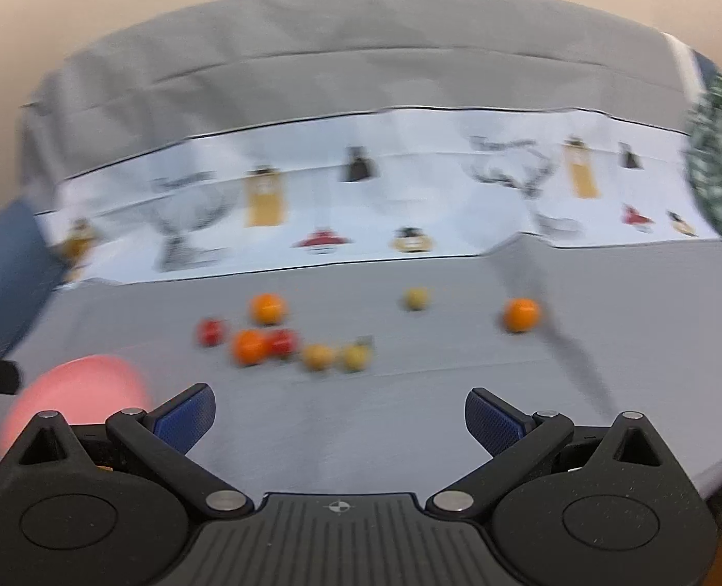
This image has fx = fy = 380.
dist the lone orange fruit at (521, 314) to the spot at pixel (524, 279):
0.087 meters
the spot at pixel (473, 253) compared to the lone orange fruit at (521, 314), nearer:
the lone orange fruit at (521, 314)
camera range to the spot at pixel (394, 275):
0.522 meters
the spot at pixel (301, 299) distance from viewpoint:
0.492 meters
